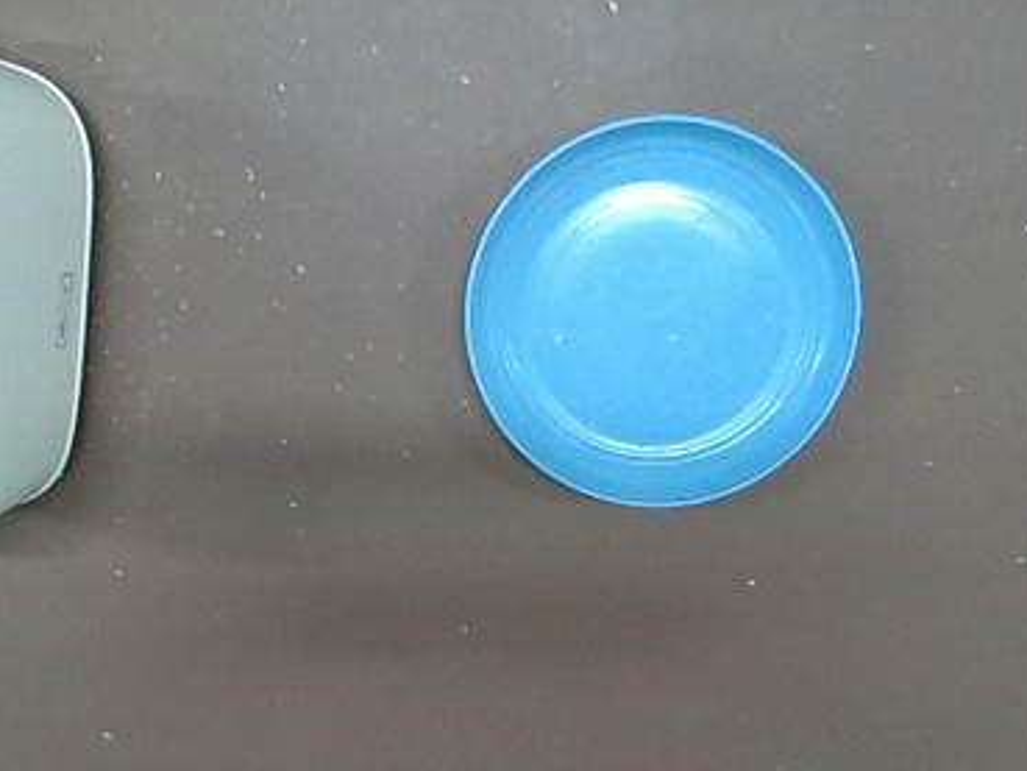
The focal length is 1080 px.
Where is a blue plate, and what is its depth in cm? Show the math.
Pixel: (661, 285)
Opposite edges: (466, 311), (858, 311)
Size in the image = 858 - 466 = 392 px
Real size ≈ 19.8 cm
Depth = focal length · real size / size in the image = 1080 · 19.8 / 392 = 54.6 cm
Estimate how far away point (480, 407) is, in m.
0.582
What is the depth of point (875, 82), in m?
0.541
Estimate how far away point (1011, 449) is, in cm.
57.6
